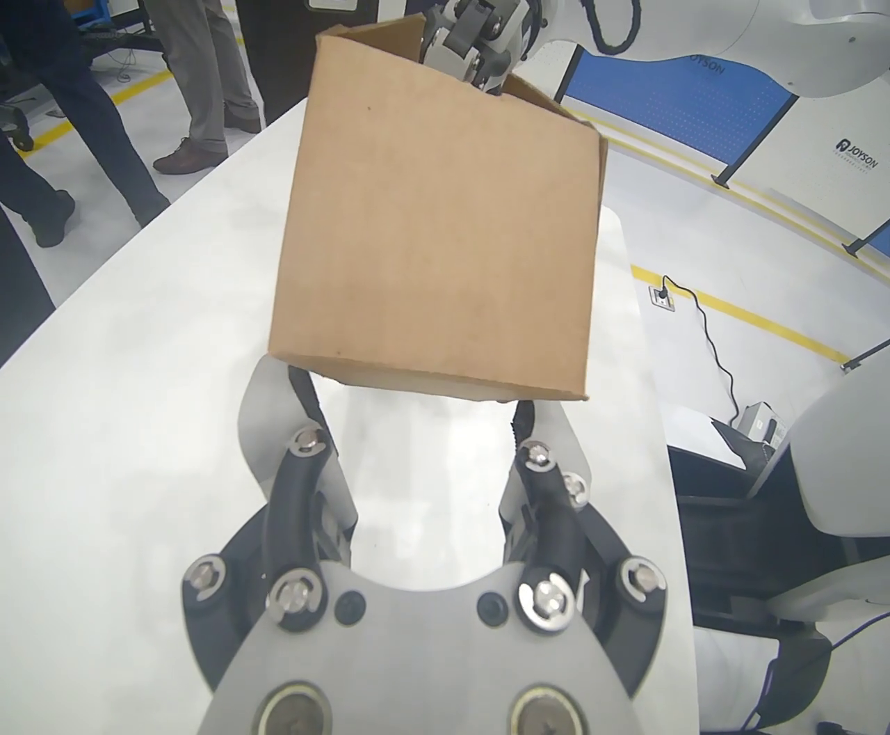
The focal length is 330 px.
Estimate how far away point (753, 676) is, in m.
0.447
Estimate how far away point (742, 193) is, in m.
2.475
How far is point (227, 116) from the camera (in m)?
1.455
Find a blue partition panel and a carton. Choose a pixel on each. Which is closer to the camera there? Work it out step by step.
Blue partition panel: at (662, 97), depth ≈ 223.3 cm
Carton: at (437, 229), depth ≈ 8.5 cm
Compare the depths: 8.5 < 223.3
Closer to the camera: carton
